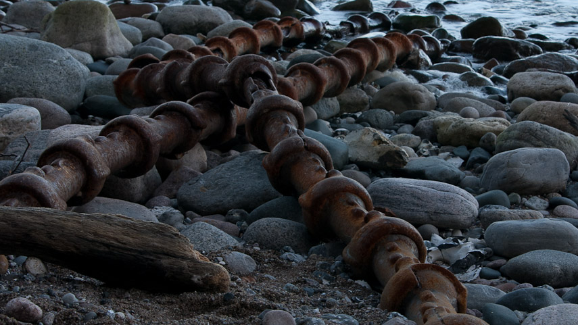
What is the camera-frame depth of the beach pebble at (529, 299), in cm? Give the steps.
Opposite edges: (495, 303), (559, 296)
Real size parallel to the image plane ≈ 25.6 cm
Apparent size = √((559 - 495)² + (303 - 296)²) = 64 px
Focal length ≈ 690 px
Depth = focal length × real size / apparent size = 690 × 25.6 / 64 = 276.0 cm
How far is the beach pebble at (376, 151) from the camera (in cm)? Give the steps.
Opposite edges: (345, 142), (407, 154)
Real size parallel to the image plane ≈ 38.0 cm
Apparent size = √((407 - 345)² + (154 - 142)²) = 63 px
Depth = focal length × real size / apparent size = 690 × 38.0 / 63 = 416.2 cm
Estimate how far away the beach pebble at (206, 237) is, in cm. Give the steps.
Opposite edges: (180, 231), (238, 242)
Real size parallel to the image plane ≈ 26.3 cm
Apparent size = √((238 - 180)² + (242 - 231)²) = 59 px
Depth = focal length × real size / apparent size = 690 × 26.3 / 59 = 307.6 cm
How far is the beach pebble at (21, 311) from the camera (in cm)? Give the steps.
Opposite edges: (7, 303), (42, 317)
Real size parallel to the image plane ≈ 11.4 cm
Apparent size = √((42 - 7)² + (317 - 303)²) = 38 px
Depth = focal length × real size / apparent size = 690 × 11.4 / 38 = 207.0 cm
